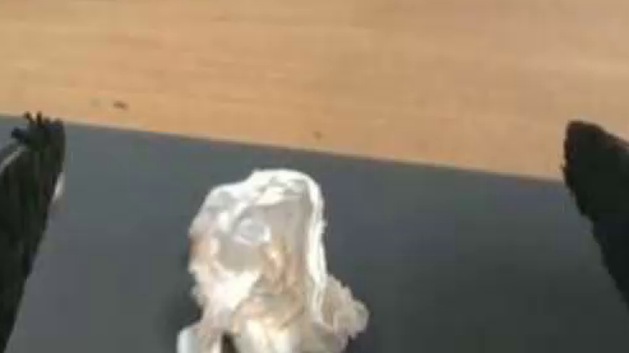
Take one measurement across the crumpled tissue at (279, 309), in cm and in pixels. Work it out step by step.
Real span: about 6.3 cm
Edge pixels: (176, 349), (344, 284)
Span in the image = sqrt((344 - 176)^2 + (349 - 284)^2) = 180 px
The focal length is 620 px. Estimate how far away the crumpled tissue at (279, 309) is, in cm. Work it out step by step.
Distance = focal length * real span / span in the image = 620 * 6.3 / 180 = 21.7 cm
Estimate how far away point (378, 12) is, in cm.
39.4
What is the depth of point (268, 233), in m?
0.206
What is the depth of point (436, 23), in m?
0.386
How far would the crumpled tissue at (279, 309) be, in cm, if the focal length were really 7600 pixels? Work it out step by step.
Distance = focal length * real span / span in the image = 7600 * 6.3 / 180 = 266.0 cm
